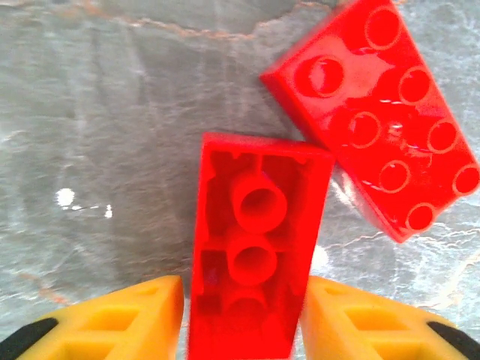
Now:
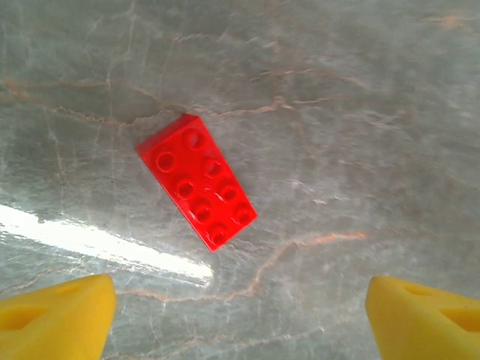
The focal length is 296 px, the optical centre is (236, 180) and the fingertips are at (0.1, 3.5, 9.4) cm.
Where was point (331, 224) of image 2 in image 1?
out of view
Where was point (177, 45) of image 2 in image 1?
out of view
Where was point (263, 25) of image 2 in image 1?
out of view
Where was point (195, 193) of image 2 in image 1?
[379, 137]
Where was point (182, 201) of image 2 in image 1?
[355, 151]
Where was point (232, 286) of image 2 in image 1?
[414, 293]
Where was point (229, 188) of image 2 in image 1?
[439, 124]
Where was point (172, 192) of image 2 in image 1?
[338, 136]
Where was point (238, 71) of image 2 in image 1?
out of view
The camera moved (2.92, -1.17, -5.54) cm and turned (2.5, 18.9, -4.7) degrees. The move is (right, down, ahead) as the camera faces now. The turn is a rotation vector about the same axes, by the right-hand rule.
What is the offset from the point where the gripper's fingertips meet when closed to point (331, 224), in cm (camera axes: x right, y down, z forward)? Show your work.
In image 1: out of view, so can't triangulate
Depth ≈ 21.4 cm
Right of the camera = (x - centre x) * depth / focal length = (331 - 236) * 21.4 / 296 = 6.9 cm
Down from the camera = (y - centre y) * depth / focal length = (224 - 180) * 21.4 / 296 = 3.2 cm
From the fingertips = (right, down, depth) - fingertips = (6.9, 3.2, 21.4) - (0.1, 3.5, 9.4) = (6.8, -0.3, 12.0) cm
Between the fingers? no
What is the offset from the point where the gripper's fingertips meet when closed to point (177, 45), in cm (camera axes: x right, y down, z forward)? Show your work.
In image 1: out of view, so can't triangulate
Depth ≈ 13.7 cm
Right of the camera = (x - centre x) * depth / focal length = (177 - 236) * 13.7 / 296 = -2.7 cm
Down from the camera = (y - centre y) * depth / focal length = (45 - 180) * 13.7 / 296 = -6.2 cm
From the fingertips = (right, down, depth) - fingertips = (-2.7, -6.2, 13.7) - (0.1, 3.5, 9.4) = (-2.8, -9.7, 4.3) cm
Between the fingers? no
